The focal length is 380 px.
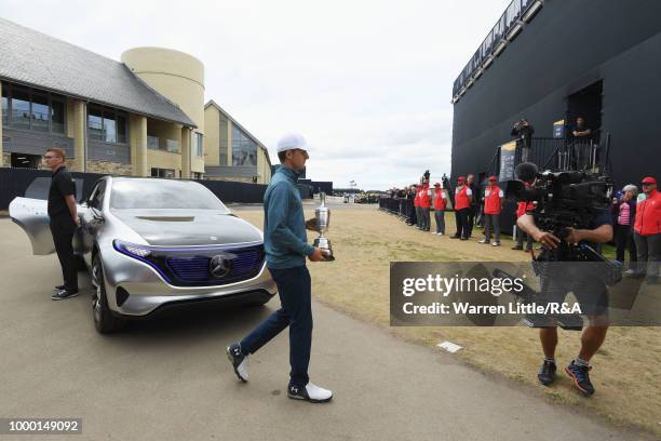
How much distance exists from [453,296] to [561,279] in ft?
6.90

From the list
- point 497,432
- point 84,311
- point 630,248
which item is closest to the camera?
point 497,432

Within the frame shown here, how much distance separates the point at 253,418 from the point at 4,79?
23.7 m

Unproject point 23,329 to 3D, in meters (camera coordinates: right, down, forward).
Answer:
(-3.15, 1.11, 3.91)

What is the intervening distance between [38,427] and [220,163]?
4329cm

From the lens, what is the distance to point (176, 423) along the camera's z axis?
2439 mm

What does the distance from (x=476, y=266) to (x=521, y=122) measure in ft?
29.4

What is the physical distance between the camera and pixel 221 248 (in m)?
3.74

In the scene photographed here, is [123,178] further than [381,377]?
Yes

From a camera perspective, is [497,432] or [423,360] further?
[423,360]

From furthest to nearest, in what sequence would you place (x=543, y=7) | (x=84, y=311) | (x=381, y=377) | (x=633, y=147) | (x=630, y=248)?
(x=543, y=7) > (x=633, y=147) > (x=630, y=248) > (x=84, y=311) > (x=381, y=377)

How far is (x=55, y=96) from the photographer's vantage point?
888 inches

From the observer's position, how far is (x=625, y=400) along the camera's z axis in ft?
9.32

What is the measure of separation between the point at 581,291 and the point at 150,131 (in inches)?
1327

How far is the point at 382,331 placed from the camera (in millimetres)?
4176

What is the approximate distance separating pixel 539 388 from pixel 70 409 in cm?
340

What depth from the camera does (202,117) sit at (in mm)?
35625

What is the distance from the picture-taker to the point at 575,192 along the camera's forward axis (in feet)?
9.06

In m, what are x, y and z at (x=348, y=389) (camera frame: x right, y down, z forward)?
(0.14, 1.29, 2.92)

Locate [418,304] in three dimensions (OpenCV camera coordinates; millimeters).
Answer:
(1077, 1024, 4672)

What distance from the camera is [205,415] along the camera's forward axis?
2529 mm

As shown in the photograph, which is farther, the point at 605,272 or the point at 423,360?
the point at 423,360

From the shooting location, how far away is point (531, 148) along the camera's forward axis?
1341 centimetres
